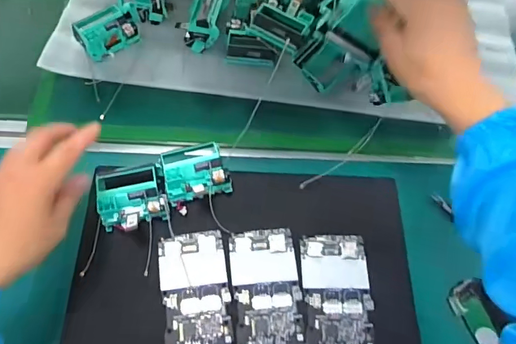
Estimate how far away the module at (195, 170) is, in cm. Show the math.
Edges: (163, 188), (228, 172)
Actual span ~ 7.2 cm
Span in the image = sqrt((228 - 163)**2 + (188 - 172)**2) = 67 px
Focal length ~ 400 px
Depth = focal length * actual span / span in the image = 400 * 7.2 / 67 = 43.0 cm
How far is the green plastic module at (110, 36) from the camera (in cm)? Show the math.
Edges: (77, 41), (137, 11)
Actual span ~ 8.9 cm
Span in the image = sqrt((137 - 77)**2 + (41 - 11)**2) = 67 px
Depth = focal length * actual span / span in the image = 400 * 8.9 / 67 = 53.1 cm
